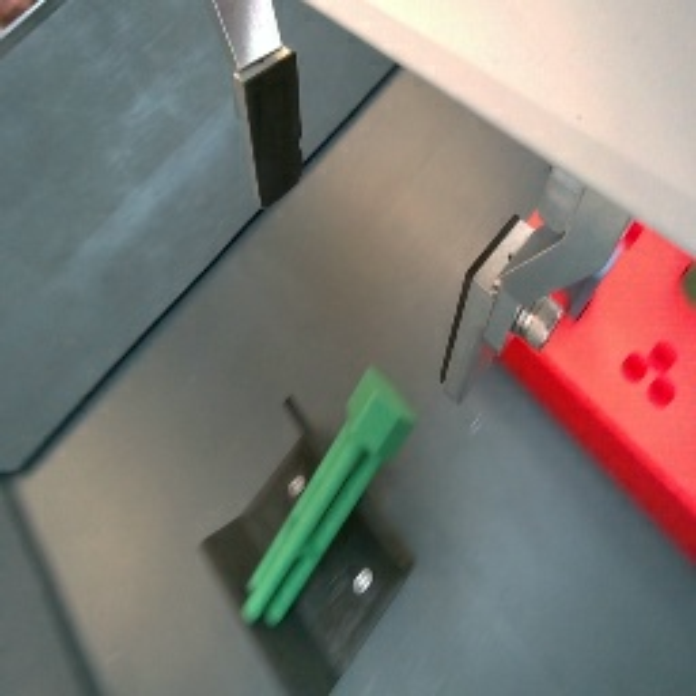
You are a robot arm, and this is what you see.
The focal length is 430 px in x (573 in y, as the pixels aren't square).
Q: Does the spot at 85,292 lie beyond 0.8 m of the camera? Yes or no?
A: no
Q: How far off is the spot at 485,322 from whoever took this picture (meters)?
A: 0.108 m
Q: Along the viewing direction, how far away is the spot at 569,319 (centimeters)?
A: 31.8 cm
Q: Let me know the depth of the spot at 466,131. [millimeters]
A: 445 mm
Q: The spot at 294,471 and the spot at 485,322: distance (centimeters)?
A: 26.8 cm
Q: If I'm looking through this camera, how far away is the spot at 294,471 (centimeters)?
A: 35.2 cm
